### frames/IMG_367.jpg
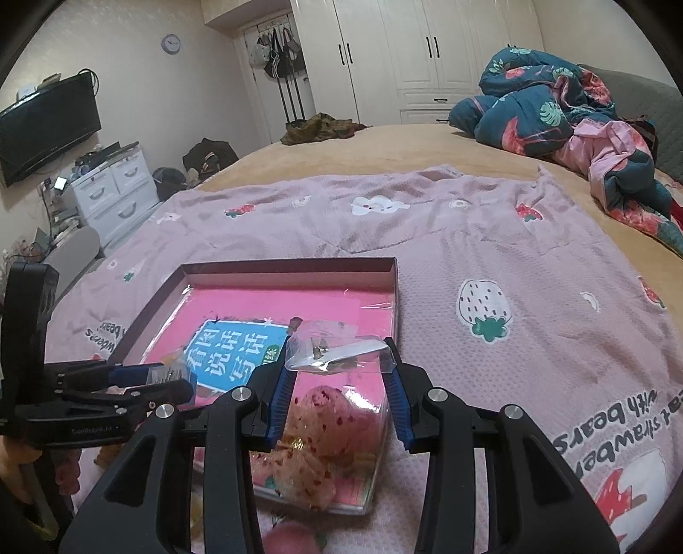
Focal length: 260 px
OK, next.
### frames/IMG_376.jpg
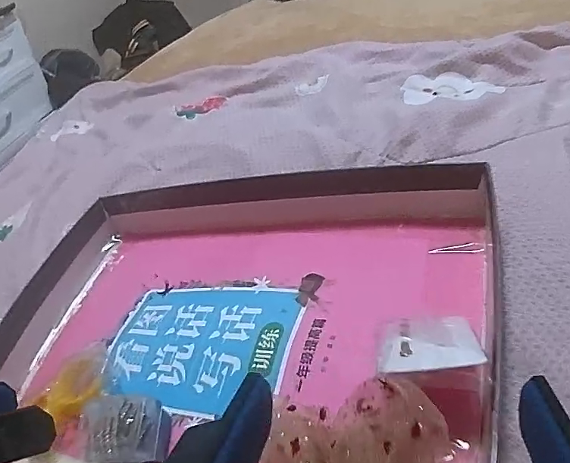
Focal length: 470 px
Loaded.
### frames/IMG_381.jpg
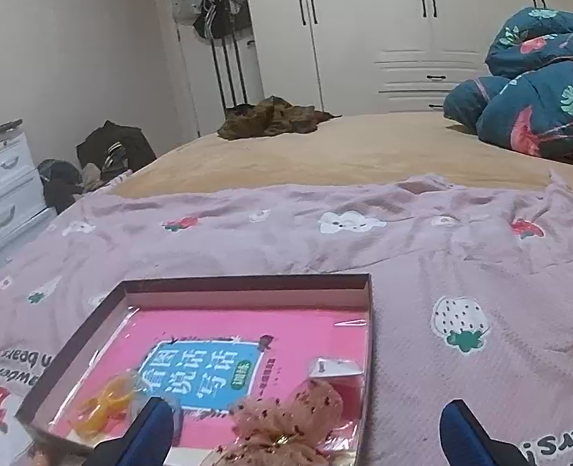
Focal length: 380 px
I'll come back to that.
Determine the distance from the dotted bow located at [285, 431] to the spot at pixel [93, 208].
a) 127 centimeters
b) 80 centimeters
b) 80 centimeters
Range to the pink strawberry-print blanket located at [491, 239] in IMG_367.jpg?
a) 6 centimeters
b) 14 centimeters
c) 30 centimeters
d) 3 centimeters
c) 30 centimeters
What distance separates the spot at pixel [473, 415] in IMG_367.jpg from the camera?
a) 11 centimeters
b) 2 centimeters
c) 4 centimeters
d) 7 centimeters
d) 7 centimeters
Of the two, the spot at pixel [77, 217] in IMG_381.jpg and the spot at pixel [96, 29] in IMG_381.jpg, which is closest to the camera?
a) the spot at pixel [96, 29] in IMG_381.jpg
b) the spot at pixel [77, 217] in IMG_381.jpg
b) the spot at pixel [77, 217] in IMG_381.jpg
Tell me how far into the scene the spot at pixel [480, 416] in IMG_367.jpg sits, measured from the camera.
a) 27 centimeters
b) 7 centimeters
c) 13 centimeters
b) 7 centimeters
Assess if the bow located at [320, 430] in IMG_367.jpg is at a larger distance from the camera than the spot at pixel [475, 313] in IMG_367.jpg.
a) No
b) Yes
a) No
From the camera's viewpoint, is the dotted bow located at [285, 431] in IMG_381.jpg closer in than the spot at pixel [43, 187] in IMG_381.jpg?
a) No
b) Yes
b) Yes
